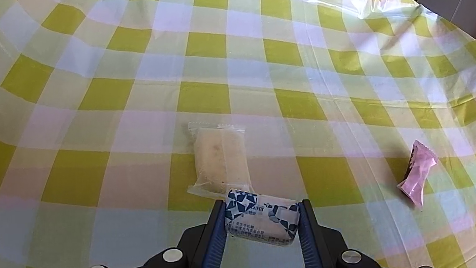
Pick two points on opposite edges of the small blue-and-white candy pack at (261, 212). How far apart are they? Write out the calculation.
Actual size ≈ 2.2 cm
Endpoints: (256, 241), (265, 195)
Apparent size = √((265 - 256)² + (241 - 195)²) = 47 px
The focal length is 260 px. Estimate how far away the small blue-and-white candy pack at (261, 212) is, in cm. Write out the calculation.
Depth = focal length × actual size / apparent size = 260 × 2.2 / 47 = 12.2 cm
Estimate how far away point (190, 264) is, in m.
0.072
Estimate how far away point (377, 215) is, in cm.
21.3
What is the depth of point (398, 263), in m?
0.181
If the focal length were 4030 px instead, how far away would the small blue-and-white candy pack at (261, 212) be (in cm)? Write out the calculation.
Depth = focal length × actual size / apparent size = 4030 × 2.2 / 47 = 188.6 cm
